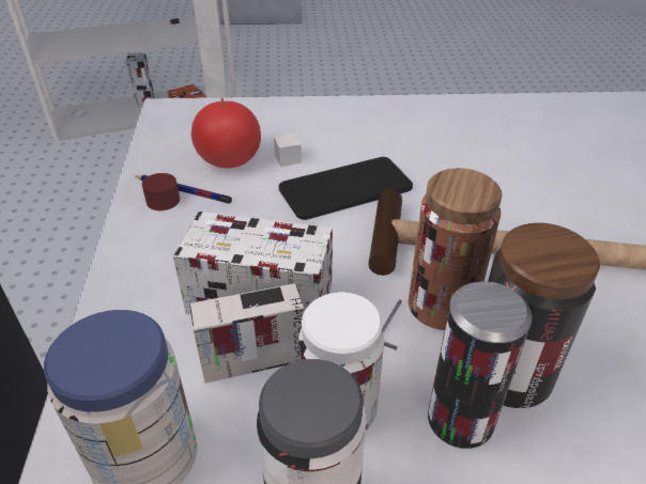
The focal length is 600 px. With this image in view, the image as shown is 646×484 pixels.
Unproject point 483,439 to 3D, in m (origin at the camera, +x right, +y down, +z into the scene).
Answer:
(0.121, 0.149, 0.444)

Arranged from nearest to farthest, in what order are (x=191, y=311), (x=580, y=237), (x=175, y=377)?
(x=175, y=377)
(x=580, y=237)
(x=191, y=311)

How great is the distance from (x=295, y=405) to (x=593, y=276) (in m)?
0.216

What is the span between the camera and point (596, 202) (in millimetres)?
687

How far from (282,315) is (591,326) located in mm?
291

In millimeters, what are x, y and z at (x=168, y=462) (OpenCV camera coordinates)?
(-102, 146, 404)

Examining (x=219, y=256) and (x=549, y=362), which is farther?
(x=219, y=256)

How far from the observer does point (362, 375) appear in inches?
15.96

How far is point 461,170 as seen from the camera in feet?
1.598

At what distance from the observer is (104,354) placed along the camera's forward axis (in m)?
0.363

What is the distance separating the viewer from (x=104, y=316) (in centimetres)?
38.6

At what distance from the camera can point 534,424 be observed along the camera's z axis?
46.7cm

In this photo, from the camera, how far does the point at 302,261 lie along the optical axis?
19.83 inches

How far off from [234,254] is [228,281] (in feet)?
0.081

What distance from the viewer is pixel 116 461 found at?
1.241 feet

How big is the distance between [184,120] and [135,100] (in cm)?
178.5

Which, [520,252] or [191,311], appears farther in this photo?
[191,311]
